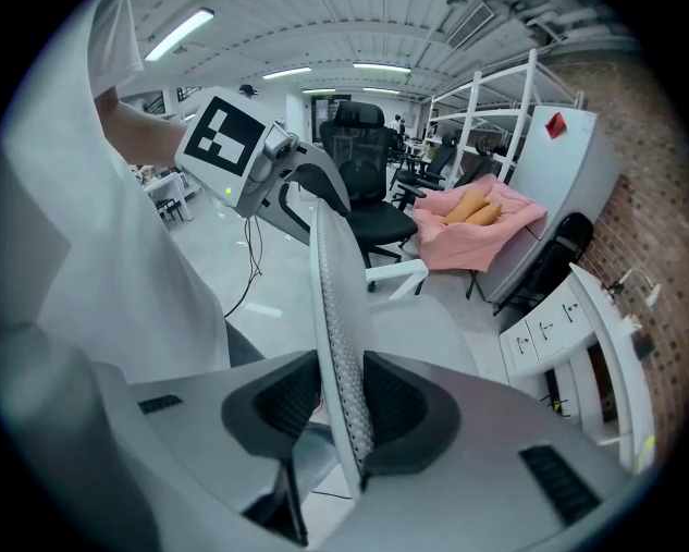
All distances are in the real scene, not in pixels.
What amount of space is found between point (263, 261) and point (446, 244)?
1.388m

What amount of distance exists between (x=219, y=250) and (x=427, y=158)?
146.72 inches

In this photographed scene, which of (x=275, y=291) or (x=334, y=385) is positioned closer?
(x=334, y=385)

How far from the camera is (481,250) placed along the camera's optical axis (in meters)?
0.838

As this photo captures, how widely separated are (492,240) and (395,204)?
172.3 centimetres

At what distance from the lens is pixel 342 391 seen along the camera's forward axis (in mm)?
86

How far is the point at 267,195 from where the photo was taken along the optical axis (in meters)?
0.145

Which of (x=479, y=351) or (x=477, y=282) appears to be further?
(x=477, y=282)

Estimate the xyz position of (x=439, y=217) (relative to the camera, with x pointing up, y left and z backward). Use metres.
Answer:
(0.448, -0.726, -1.115)

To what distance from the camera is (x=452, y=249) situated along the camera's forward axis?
87.6cm

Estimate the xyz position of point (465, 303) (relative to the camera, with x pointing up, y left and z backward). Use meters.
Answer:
(-0.222, -0.962, -1.133)

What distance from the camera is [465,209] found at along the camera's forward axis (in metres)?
0.971

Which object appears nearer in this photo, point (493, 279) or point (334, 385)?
point (334, 385)

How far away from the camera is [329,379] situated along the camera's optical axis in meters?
0.091

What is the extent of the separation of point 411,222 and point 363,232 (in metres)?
0.370

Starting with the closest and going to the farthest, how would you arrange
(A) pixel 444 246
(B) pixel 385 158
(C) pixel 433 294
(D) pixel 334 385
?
(D) pixel 334 385, (A) pixel 444 246, (B) pixel 385 158, (C) pixel 433 294

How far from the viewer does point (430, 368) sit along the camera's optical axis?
0.070 meters

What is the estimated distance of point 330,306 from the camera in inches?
4.71

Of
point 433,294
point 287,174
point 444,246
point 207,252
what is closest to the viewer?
point 287,174

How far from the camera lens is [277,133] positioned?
104 mm

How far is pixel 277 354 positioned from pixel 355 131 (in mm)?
1465

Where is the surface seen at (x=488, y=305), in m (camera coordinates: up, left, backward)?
(-0.255, -1.204, -1.113)

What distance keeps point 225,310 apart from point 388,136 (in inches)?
66.41
